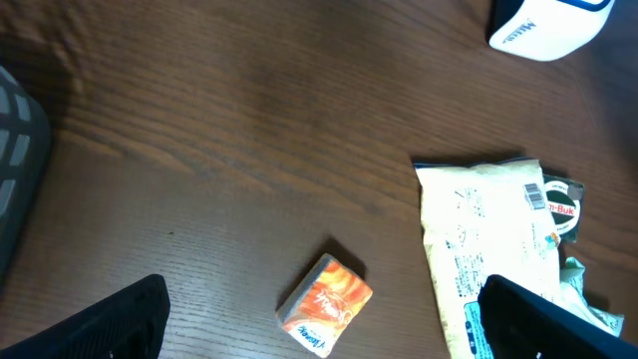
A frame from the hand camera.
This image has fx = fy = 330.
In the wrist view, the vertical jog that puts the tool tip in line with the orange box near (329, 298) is 14 centimeters down.
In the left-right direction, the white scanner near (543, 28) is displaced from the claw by 21 centimeters to the right.
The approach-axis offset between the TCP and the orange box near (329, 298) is 13 centimeters.
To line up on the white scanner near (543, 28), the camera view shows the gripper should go up.
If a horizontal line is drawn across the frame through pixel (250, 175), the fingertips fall below it.
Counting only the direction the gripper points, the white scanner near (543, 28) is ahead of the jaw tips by 26 centimeters.
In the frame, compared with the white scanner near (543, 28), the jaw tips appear lower.
